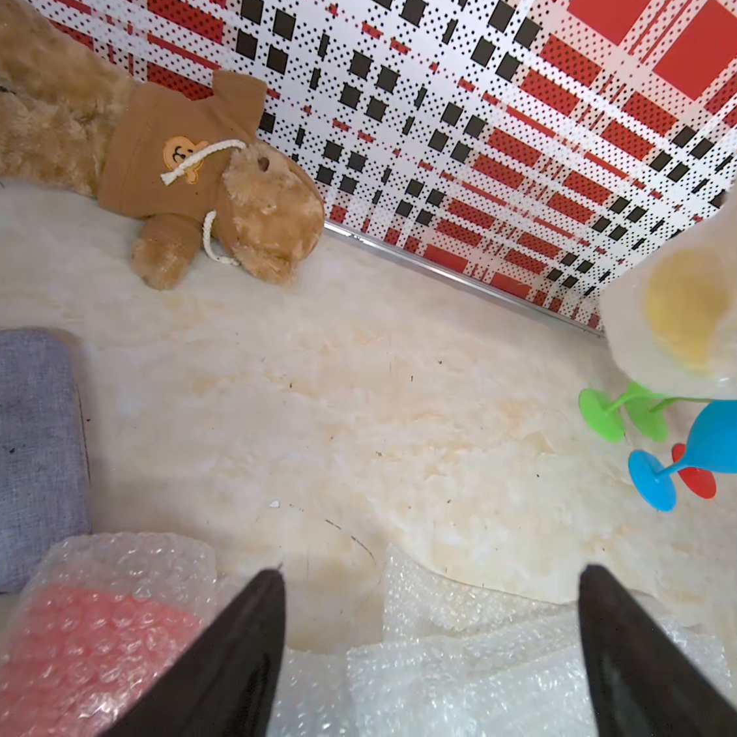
claw tip to the wrapped red goblet at (89, 632) distance	190 mm
